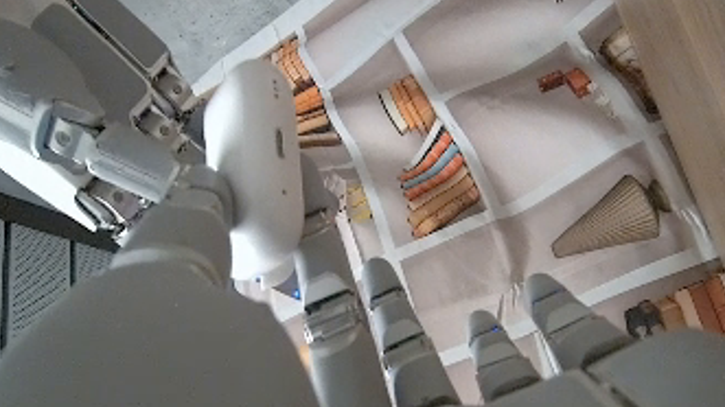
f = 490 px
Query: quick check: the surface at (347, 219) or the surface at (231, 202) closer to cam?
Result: surface at (231, 202)
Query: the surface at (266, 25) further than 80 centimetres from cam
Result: yes
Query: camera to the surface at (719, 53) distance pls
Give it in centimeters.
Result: 40.9
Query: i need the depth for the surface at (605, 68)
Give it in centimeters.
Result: 67.2
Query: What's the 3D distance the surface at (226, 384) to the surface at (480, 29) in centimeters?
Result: 80.4
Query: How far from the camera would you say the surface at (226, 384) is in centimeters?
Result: 5.1
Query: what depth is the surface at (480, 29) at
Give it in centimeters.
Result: 78.9
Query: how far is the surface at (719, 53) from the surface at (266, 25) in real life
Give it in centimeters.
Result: 84.8
